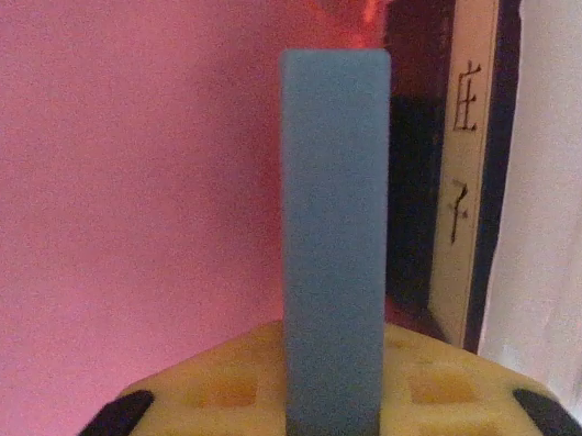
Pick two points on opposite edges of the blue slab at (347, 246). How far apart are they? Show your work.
True size ≈ 1.3 cm
Opposite edges: (282, 246), (385, 246)
Size in the image = 385 - 282 = 103 px
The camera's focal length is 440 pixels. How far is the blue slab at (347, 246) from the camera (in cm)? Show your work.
Depth = focal length · true size / size in the image = 440 · 1.3 / 103 = 5.6 cm
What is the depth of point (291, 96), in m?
0.054
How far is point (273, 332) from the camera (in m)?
0.083
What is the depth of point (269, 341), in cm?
8.0
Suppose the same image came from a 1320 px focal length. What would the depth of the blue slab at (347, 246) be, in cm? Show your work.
Depth = focal length · true size / size in the image = 1320 · 1.3 / 103 = 16.7 cm
